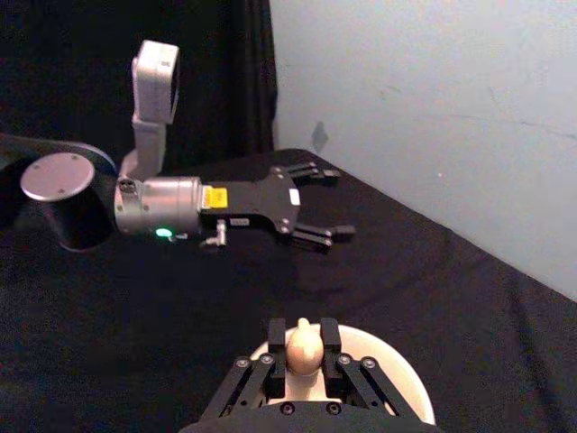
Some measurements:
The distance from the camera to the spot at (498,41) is 41.8cm.
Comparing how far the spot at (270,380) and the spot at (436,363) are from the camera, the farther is the spot at (436,363).
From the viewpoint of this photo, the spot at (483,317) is 39.5cm away.
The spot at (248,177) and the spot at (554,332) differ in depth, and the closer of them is the spot at (554,332).
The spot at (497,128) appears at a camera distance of 44.7cm.
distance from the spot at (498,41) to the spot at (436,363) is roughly 37.5cm
